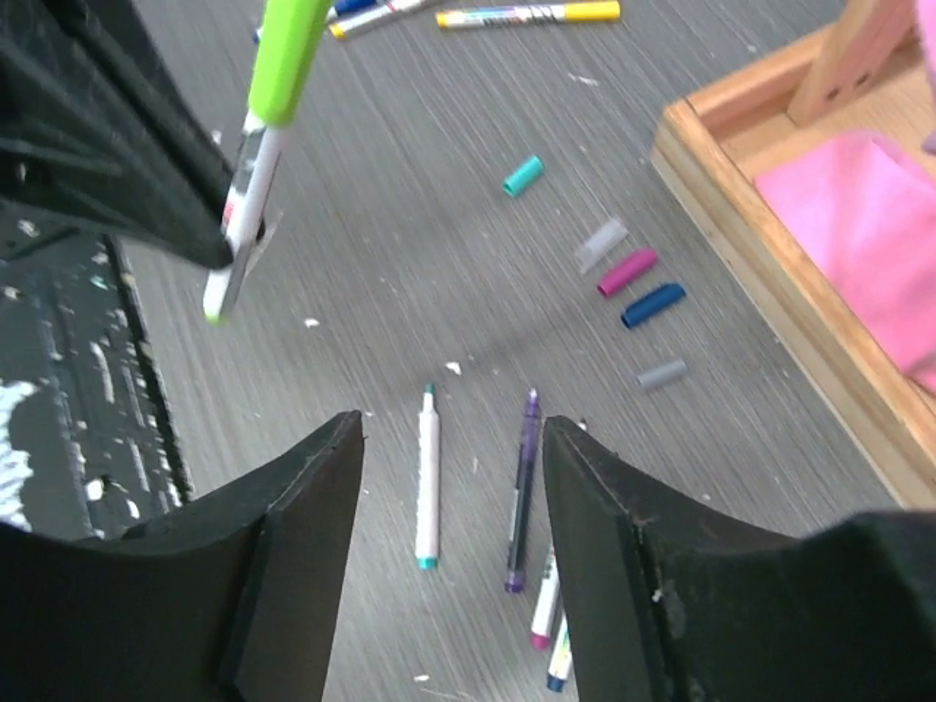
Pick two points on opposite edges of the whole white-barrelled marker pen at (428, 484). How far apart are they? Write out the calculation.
Real span ≈ 11.3 cm
Endpoints: (426, 568), (431, 384)
Span in pixels = √((431 - 426)² + (568 - 384)²) = 184 px
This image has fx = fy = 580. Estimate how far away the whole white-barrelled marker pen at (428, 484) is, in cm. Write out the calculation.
Distance = focal length × real span / span in pixels = 580 × 11.3 / 184 = 35.6 cm
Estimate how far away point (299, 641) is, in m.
0.093
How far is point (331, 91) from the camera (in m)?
0.459
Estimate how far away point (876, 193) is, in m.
0.340
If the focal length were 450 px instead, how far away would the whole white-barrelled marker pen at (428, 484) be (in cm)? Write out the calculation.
Distance = focal length × real span / span in pixels = 450 × 11.3 / 184 = 27.6 cm
